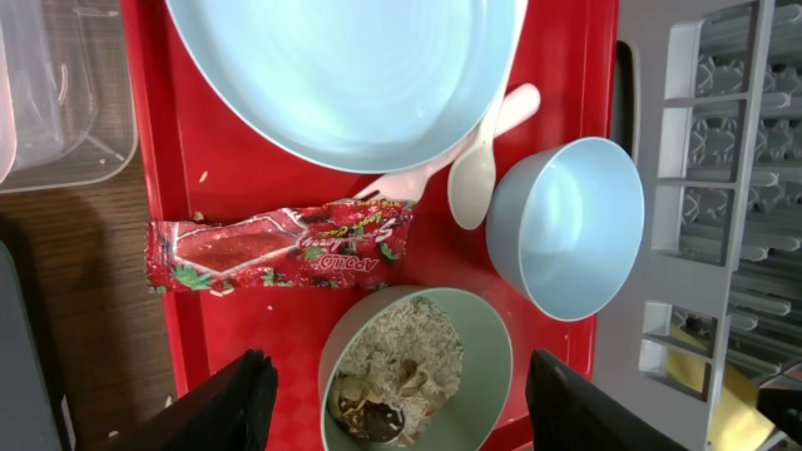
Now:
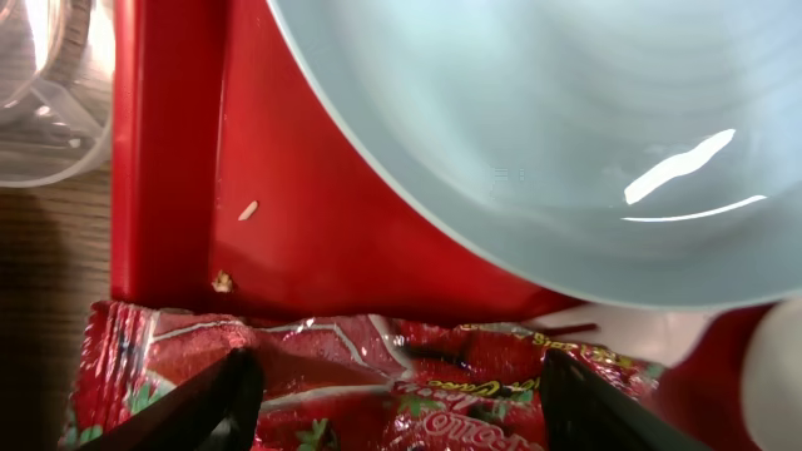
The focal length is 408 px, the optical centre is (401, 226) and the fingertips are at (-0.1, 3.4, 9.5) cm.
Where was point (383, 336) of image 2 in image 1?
[291, 215]
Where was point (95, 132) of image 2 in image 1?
[115, 153]
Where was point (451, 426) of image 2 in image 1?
[333, 262]
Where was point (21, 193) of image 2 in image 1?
[72, 195]
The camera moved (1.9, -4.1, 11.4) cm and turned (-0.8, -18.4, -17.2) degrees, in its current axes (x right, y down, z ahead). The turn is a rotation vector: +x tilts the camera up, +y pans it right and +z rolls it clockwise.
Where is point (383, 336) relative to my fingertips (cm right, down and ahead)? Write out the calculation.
In image 1: (291, 215)
Lens distortion: small
Without the rotation = (291, 215) rotated by (0.8, 18.4, 17.2) degrees = (431, 198)
Parallax in y = 198 - 336 = -138 px
Pixels from centre = 198 - 226 = -28 px
Depth = (focal length × move down - pixels from centre × move ahead) / parallax = (408 × (-4.1) - (-28) × 11.4) / (-138) = (-1672.8 - (-319.2)) / (-138) = -1353.6 / (-138) = 9.8 cm
Right of the camera = (x - centre x) × depth / focal length = (383 - 401) × 9.8 / 408 = -0.4 cm
Down from the camera = (y - centre y) × depth / focal length = (336 - 226) × 9.8 / 408 = 2.6 cm
Offset = (right, down, depth) - fingertips = (-0.4, 2.6, 9.8) - (-0.1, 3.4, 9.5) = (-0.3, -0.8, 0.3) cm
Would closing now pinch that exact spot? maybe
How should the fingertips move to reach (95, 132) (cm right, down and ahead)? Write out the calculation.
In image 1: (115, 153)
Lens distortion: small
Without the rotation = (115, 153) rotated by (0.8, 18.4, 17.2) degrees = (306, 105)
Parallax in x = 306 - 95 = 211 px
Pixels from centre = 306 - 401 = -95 px
Depth = (focal length × move right - pixels from centre × move ahead) / parallax = (408 × 1.9 - (-95) × 11.4) / 211 = (775.2 - (-1083)) / 211 = 1858.2 / 211 = 8.8 cm
Right of the camera = (x - centre x) × depth / focal length = (95 - 401) × 8.8 / 408 = -6.6 cm
Down from the camera = (y - centre y) × depth / focal length = (132 - 226) × 8.8 / 408 = -2.0 cm
Offset = (right, down, depth) - fingertips = (-6.6, -2.0, 8.8) - (-0.1, 3.4, 9.5) = (-6.5, -5.4, -0.7) cm
Would closing now pinch that exact spot? no
